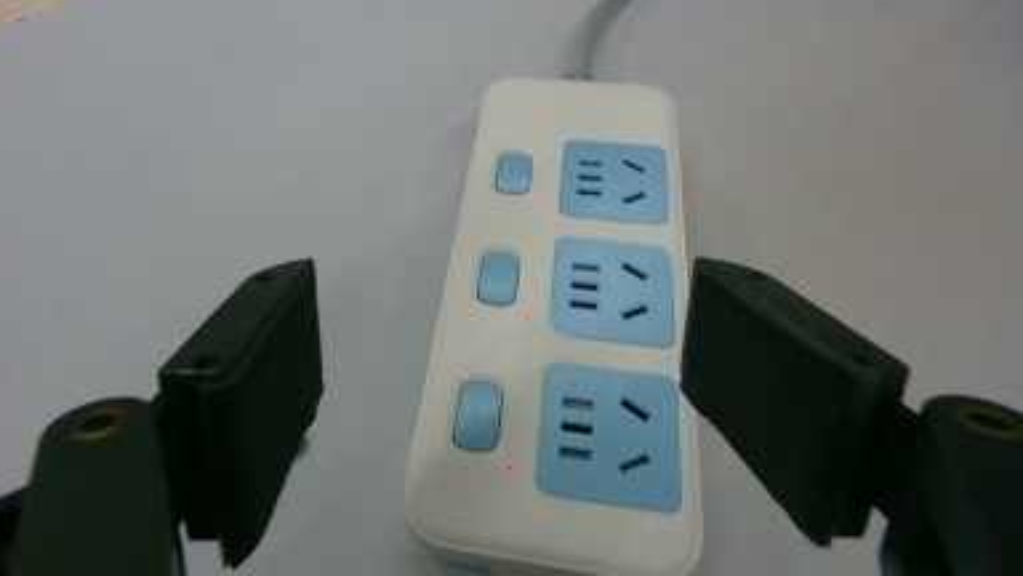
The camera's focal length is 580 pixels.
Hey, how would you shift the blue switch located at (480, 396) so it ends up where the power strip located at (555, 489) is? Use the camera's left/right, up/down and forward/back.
1.7 cm right, 1.9 cm down and 1.4 cm back
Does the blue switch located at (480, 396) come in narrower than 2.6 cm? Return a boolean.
True
